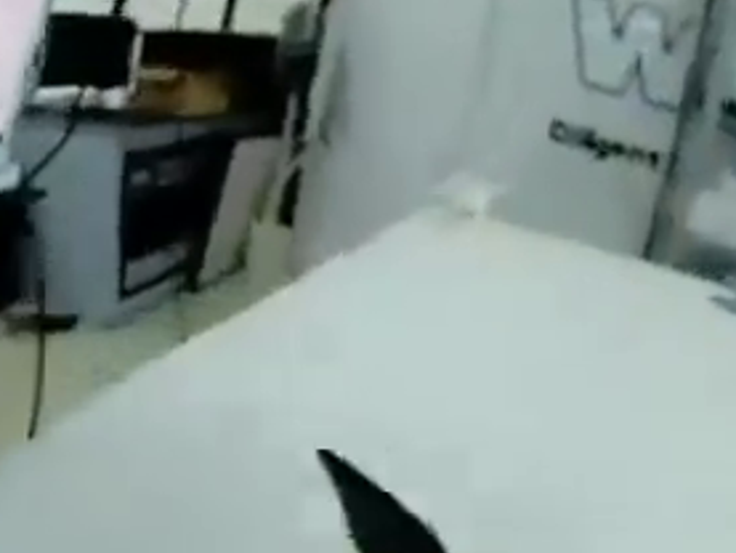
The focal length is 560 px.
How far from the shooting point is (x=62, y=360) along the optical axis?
1.767 metres

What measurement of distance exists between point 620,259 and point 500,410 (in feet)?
2.193

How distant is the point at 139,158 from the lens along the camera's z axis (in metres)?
1.863

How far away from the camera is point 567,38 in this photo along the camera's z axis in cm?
236.7

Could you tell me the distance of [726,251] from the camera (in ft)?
5.602

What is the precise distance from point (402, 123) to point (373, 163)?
0.228m

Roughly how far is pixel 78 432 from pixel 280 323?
0.213m

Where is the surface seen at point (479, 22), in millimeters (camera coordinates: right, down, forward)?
(454, -1111, 2250)

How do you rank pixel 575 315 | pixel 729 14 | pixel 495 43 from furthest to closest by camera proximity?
1. pixel 495 43
2. pixel 729 14
3. pixel 575 315

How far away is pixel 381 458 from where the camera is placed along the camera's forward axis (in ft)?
1.054

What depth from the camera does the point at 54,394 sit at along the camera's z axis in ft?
5.152

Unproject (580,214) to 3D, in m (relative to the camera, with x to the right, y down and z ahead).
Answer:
(1.005, -0.310, 2.554)

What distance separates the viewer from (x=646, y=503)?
0.979 ft

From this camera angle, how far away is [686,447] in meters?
0.367

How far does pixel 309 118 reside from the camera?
2381 millimetres

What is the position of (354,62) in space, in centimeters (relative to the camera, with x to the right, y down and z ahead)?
(-8.0, -98.1, 247.1)

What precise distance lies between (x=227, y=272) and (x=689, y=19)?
245.9 centimetres

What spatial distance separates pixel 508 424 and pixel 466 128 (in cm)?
227.0

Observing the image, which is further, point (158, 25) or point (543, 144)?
point (158, 25)

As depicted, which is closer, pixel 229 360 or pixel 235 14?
pixel 229 360

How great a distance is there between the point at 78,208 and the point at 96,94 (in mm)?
427

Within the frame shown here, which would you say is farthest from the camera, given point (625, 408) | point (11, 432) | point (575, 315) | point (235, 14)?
point (235, 14)

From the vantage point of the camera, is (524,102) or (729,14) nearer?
(729,14)
